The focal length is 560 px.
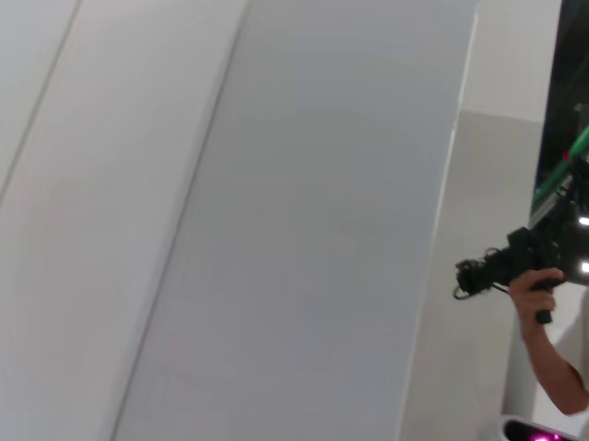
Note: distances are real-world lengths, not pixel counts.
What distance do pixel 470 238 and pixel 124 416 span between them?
1.303 m

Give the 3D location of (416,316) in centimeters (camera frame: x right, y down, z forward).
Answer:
(17.2, 13.6, 80.3)

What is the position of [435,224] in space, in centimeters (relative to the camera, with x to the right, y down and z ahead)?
(20.8, 0.6, 83.8)

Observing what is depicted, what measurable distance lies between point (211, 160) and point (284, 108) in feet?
0.478

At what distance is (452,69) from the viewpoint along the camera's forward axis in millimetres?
901

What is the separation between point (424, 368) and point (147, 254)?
3.821 ft

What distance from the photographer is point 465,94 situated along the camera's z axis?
6.391 ft

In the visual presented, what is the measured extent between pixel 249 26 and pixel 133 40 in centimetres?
35.2

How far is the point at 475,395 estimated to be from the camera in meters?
1.680

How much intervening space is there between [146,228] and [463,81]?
537mm

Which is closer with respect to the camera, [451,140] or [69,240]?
[69,240]

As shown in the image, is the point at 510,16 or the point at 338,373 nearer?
the point at 338,373

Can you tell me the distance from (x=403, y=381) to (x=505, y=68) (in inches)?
58.95

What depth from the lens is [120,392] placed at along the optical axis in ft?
2.645

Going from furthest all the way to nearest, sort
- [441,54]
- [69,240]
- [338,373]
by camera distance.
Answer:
[441,54] → [338,373] → [69,240]

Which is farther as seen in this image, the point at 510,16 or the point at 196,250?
the point at 510,16

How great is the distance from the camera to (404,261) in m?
0.825

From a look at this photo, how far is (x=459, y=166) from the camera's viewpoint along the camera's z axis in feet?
6.176

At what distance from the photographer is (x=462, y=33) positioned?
0.916m

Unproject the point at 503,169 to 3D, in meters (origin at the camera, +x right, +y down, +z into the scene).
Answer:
(0.680, -0.168, 1.862)

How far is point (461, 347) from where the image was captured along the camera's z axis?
5.649 feet

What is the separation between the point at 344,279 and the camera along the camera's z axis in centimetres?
82.8

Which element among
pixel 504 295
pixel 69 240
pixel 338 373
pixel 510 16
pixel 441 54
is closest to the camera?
pixel 69 240
